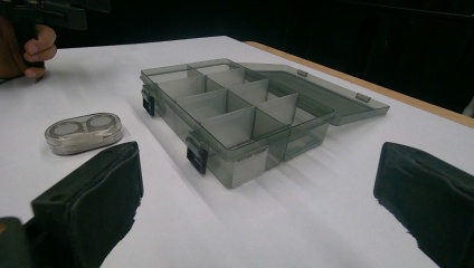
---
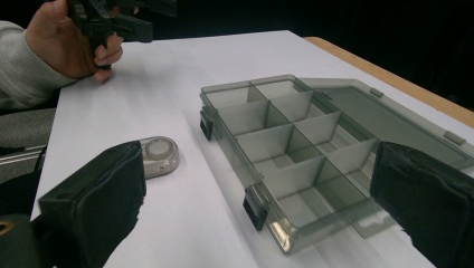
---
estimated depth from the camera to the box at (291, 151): 254 millimetres
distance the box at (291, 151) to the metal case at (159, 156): 133 millimetres
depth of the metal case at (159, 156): 231 millimetres
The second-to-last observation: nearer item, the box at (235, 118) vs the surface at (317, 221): the surface at (317, 221)
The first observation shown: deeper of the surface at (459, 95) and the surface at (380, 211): the surface at (459, 95)
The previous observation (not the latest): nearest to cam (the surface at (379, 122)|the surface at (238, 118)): the surface at (238, 118)
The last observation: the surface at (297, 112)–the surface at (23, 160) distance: 1353 millimetres
